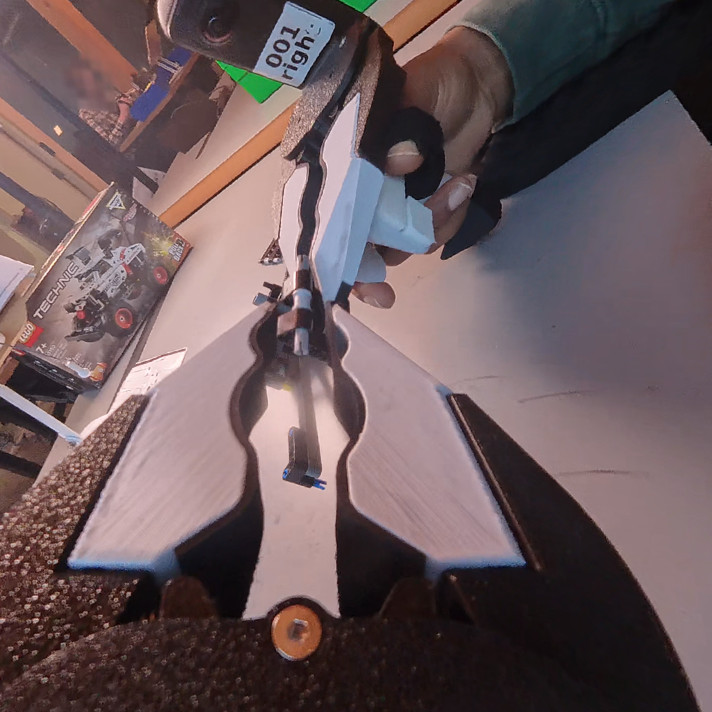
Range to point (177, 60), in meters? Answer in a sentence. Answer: The camera sees point (177, 60) at a depth of 3.122 m.
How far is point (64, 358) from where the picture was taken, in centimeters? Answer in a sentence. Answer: Measured from the camera, point (64, 358) is 55.8 cm away.
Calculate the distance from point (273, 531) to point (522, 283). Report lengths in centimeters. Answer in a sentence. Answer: The direct distance between point (273, 531) and point (522, 283) works out to 20.7 cm.
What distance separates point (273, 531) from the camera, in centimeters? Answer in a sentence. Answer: From the viewpoint of this photo, point (273, 531) is 26.6 cm away.
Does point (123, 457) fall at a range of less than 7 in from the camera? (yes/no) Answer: Yes
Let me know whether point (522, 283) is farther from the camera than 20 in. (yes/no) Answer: No
